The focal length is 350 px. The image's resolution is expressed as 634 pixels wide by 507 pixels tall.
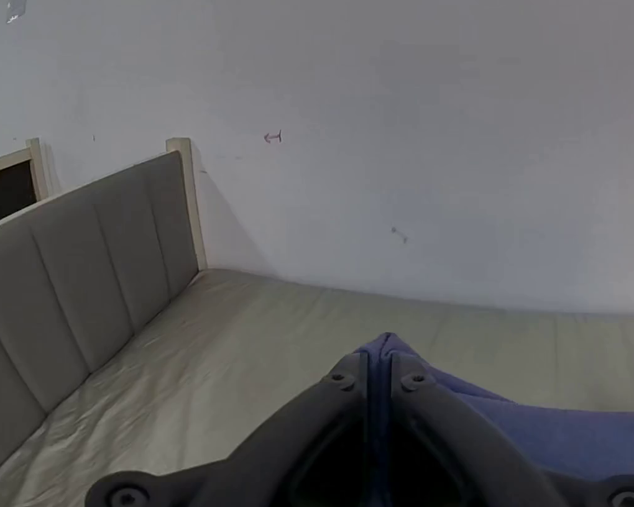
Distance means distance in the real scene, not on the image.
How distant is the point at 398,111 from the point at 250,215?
0.49 metres

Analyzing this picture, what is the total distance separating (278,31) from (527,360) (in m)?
0.94

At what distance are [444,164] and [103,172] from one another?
1117 mm

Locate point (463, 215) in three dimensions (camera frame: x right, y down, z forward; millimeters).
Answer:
(345, -87, 781)

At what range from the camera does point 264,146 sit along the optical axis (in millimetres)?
867

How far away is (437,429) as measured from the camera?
0.07m

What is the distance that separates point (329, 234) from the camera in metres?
0.92

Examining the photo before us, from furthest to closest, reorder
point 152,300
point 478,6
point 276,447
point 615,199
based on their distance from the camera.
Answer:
point 152,300 > point 615,199 > point 478,6 > point 276,447

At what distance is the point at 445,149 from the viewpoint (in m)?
0.72

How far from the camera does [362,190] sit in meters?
0.84

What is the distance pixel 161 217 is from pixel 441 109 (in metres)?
0.73

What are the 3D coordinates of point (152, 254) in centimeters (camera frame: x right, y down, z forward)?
(-42.1, 1.2, 85.2)

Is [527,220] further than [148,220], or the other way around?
[148,220]

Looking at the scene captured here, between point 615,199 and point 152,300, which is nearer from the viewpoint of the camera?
point 615,199

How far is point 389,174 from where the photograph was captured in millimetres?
795

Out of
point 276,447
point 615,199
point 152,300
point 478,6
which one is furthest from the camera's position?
point 152,300

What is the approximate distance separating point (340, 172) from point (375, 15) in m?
0.38

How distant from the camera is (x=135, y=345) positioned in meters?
0.75

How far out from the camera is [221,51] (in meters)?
0.78

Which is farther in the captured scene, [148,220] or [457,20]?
[148,220]

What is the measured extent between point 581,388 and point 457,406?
2.380 ft

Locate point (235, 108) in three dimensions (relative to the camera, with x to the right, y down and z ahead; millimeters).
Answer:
(-219, -363, 844)

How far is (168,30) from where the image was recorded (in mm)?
800
